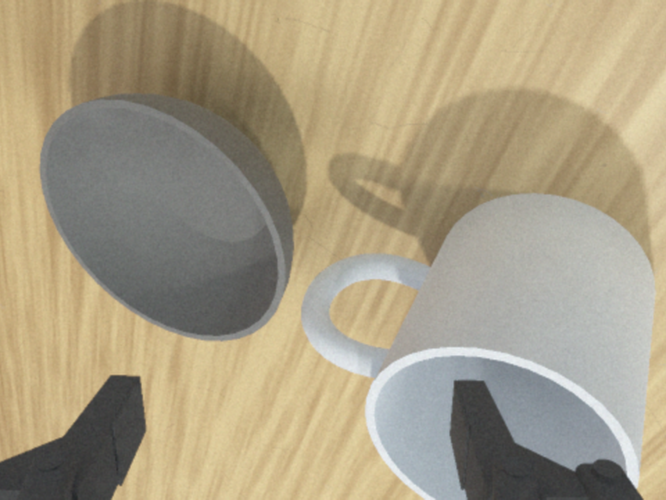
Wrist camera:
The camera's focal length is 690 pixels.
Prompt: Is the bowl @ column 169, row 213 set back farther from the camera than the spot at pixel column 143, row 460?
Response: No.

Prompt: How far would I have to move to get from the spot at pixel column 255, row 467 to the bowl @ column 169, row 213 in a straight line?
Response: 189 millimetres.

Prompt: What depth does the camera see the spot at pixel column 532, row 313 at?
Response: 191 millimetres.

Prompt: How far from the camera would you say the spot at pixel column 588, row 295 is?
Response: 202 millimetres.

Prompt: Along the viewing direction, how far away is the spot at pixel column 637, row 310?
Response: 214 millimetres.

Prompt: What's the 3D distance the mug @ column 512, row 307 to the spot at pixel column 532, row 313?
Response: 6 millimetres.

